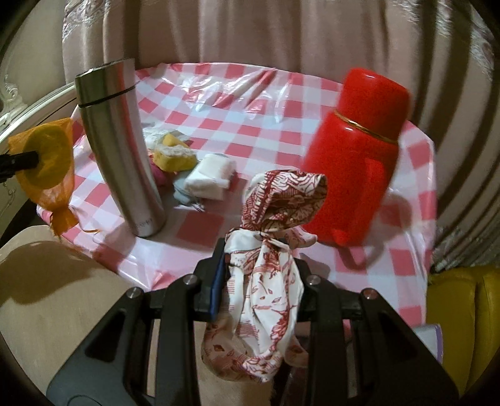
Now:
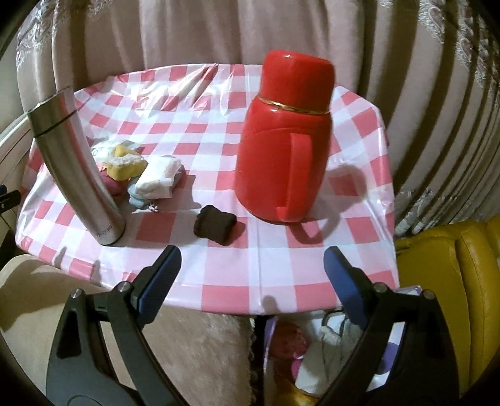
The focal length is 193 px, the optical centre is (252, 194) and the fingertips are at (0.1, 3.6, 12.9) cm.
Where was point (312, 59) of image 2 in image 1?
[392, 84]
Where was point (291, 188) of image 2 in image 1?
[355, 213]
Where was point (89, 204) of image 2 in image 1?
[130, 190]
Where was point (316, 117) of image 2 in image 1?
[388, 144]
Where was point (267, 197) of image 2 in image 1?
[328, 218]
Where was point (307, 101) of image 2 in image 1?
[382, 126]
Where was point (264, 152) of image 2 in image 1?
[334, 172]
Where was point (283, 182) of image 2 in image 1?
[348, 205]
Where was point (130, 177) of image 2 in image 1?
[178, 170]
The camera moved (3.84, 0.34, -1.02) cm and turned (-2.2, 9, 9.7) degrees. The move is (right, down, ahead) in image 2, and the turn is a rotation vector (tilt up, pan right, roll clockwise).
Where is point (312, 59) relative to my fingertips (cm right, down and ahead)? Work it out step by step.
Same point in image 1: (392, 84)
Lens distortion: too large to triangulate
Estimated depth ≈ 15.8 cm
Right of the camera ≈ 6.2 cm
Down from the camera ≈ -14.1 cm
From the fingertips = (right, down, depth) - fingertips = (6.2, -14.1, 15.8) - (0.1, 3.6, 12.9) = (6.1, -17.7, 2.9) cm
If I closed now, would that point be between the fingertips? no
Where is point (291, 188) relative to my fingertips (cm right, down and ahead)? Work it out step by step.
Same point in image 1: (355, 213)
Lens distortion: too large to triangulate
Estimated depth ≈ 19.6 cm
Right of the camera = (x - centre x) · depth / focal length = (291 - 252) · 19.6 / 193 = 4.0 cm
Down from the camera = (y - centre y) · depth / focal length = (188 - 194) · 19.6 / 193 = -0.6 cm
From the fingertips = (right, down, depth) - fingertips = (4.0, -0.6, 19.6) - (0.1, 3.6, 12.9) = (3.9, -4.2, 6.7) cm
If I closed now, would that point be between the fingertips? no
